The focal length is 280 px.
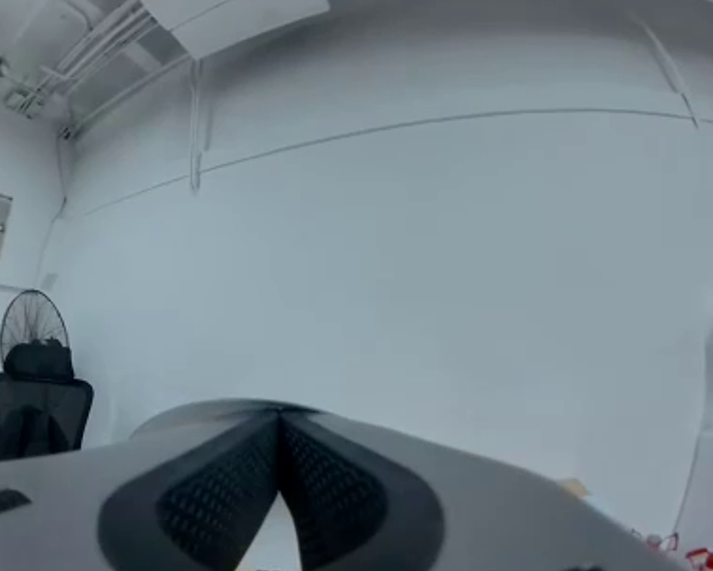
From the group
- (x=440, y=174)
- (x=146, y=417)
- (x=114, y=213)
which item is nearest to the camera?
(x=440, y=174)

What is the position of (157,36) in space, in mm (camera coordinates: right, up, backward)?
(-1301, 1800, -1272)

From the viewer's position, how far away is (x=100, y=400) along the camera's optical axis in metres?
1.30

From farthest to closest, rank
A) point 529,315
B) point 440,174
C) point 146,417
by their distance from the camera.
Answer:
point 146,417, point 440,174, point 529,315

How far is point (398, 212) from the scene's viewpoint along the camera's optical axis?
1104 millimetres

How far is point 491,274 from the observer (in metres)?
1.01

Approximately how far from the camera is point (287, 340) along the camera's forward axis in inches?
44.23

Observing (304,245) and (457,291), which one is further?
(304,245)

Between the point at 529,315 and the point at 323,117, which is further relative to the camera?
the point at 323,117

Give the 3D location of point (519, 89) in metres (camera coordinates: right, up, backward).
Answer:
(0.756, 0.830, -1.064)

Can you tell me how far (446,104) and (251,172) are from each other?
37.37 inches

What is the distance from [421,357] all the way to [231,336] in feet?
2.63

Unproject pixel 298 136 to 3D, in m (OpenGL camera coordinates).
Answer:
(-0.251, 0.713, -1.238)

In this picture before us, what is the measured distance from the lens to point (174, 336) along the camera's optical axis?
123.9 cm

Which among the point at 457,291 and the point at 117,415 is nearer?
the point at 457,291

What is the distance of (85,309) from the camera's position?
4.674ft

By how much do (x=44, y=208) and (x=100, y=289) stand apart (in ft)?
3.94

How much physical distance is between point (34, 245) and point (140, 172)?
1.31 meters

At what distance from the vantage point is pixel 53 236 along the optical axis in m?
1.56

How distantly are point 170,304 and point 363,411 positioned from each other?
42.51 inches

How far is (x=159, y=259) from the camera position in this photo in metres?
1.32

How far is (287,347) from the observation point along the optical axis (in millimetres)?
1119

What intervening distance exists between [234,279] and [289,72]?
1185 millimetres
